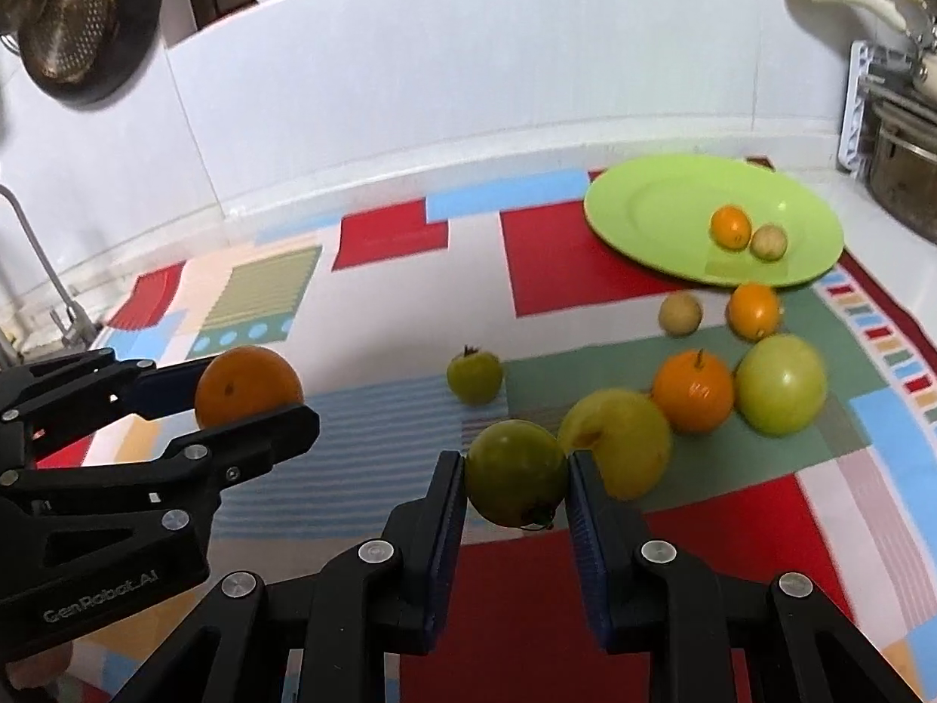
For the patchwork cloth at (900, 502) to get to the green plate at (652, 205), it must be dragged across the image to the left.
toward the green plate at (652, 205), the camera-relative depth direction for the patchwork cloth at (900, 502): farther
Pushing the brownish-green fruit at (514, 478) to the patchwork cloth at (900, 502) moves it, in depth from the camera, farther
